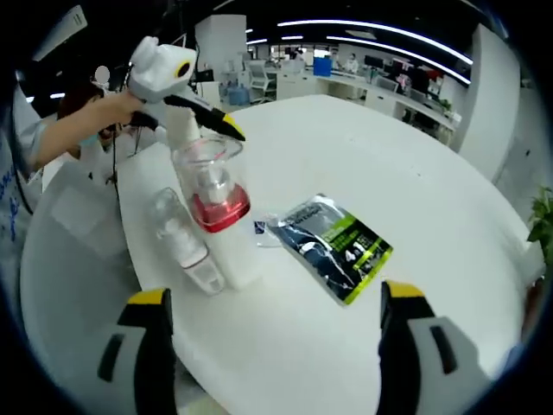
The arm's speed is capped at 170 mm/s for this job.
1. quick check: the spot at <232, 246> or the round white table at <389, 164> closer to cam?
The spot at <232, 246>.
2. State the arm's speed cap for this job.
The arm's speed is capped at 170 mm/s.
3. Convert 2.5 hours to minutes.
150 minutes
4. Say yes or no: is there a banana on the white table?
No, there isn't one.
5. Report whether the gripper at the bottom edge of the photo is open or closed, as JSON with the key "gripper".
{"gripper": "open"}
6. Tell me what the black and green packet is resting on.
The black and green packet is resting on the white table.
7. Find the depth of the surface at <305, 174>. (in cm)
34.9 cm.
